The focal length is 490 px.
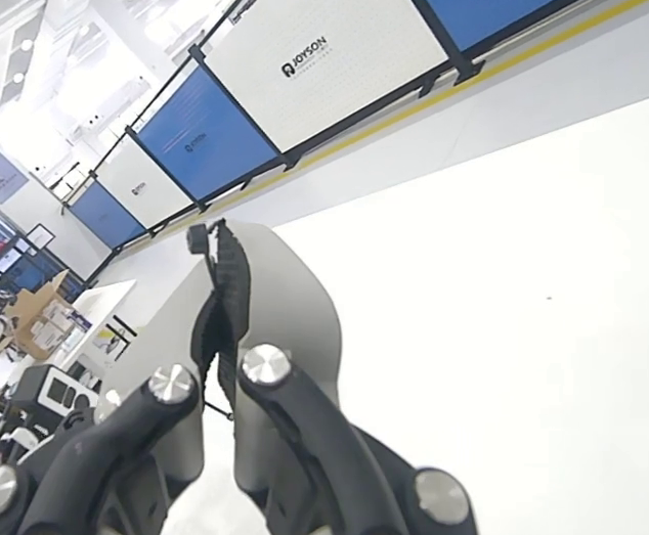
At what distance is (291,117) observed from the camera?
124.54 inches

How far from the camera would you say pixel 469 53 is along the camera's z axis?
8.195 feet

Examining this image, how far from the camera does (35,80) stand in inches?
235.67

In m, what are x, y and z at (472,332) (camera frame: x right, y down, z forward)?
(0.107, 0.049, 0.379)

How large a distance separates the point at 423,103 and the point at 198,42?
5.137ft

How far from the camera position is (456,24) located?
2413 millimetres

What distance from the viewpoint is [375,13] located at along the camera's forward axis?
2.483m

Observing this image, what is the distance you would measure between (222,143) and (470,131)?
2.046 m

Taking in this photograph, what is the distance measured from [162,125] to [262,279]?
156.45 inches

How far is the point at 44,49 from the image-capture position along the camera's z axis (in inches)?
236.37

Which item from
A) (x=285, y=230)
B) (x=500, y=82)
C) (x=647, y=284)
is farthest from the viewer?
(x=500, y=82)

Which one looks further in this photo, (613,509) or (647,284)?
(647,284)

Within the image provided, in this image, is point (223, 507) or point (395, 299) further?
point (395, 299)

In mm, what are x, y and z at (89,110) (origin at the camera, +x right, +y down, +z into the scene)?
(-3505, -2371, 6367)

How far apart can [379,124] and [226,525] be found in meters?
2.684

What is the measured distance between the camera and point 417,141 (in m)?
2.336

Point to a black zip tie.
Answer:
(202, 241)

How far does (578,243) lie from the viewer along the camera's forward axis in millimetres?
383
